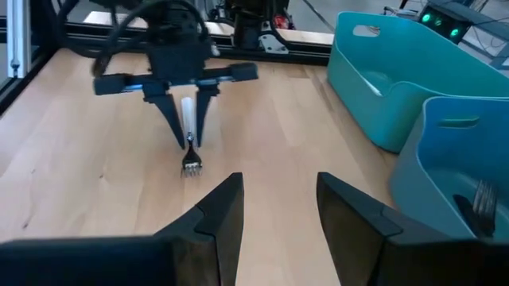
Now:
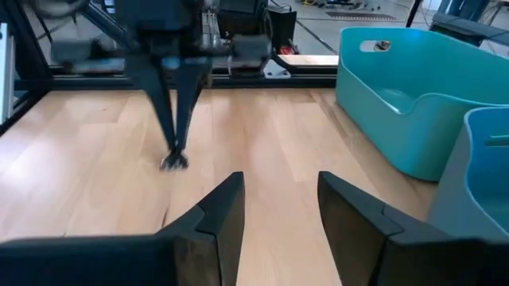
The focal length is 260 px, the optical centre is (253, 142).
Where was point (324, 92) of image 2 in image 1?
[316, 69]
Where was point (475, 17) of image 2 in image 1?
[469, 2]
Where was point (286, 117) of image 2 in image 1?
[282, 90]
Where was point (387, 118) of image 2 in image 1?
[368, 98]
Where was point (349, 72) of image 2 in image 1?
[341, 54]
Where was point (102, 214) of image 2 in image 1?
[130, 161]
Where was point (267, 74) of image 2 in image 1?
[267, 48]
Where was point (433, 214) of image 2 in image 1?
[393, 176]
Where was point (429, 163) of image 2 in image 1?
[396, 137]
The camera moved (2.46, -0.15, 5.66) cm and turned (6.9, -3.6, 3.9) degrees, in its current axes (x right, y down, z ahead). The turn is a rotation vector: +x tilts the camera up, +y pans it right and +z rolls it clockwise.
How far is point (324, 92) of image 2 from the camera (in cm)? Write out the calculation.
In image 1: (316, 69)
Lens distortion: small
Corrected for the turn = (316, 69) rotated by (-6.9, 3.6, -3.9) degrees = (328, 96)
Shift in x = 328 - 324 = 4 px, too small to triangulate
Depth by eye ~ 49.7 cm
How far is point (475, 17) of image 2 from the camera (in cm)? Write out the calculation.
In image 1: (469, 2)
Lens distortion: small
Corrected for the turn = (469, 2) rotated by (-6.9, 3.6, -3.9) degrees = (475, 19)
Shift in y = 19 - 17 = 2 px, too small to triangulate
Depth by eye ~ 286.2 cm
